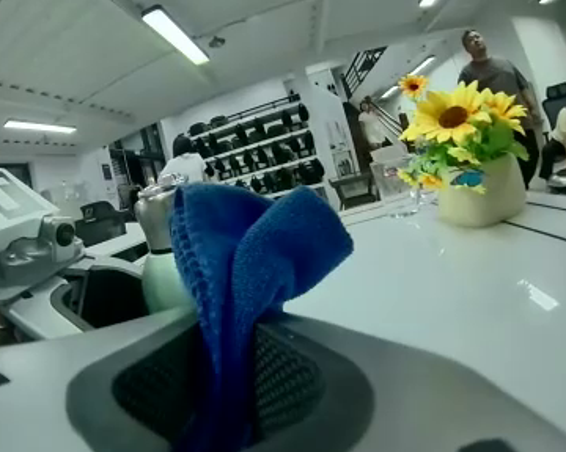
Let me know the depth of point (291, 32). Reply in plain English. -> Point (291, 32) appears at a camera distance of 273.2 centimetres.
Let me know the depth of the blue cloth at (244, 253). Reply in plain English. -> The blue cloth at (244, 253) appears at a camera distance of 9.6 centimetres.
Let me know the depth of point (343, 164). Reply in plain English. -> Point (343, 164) appears at a camera distance of 508.0 centimetres.
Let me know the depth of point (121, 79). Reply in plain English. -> Point (121, 79) appears at a camera distance of 237.0 centimetres.
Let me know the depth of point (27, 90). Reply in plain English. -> Point (27, 90) appears at a camera distance of 154.9 centimetres.
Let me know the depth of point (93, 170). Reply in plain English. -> Point (93, 170) appears at a camera distance of 372.4 centimetres.
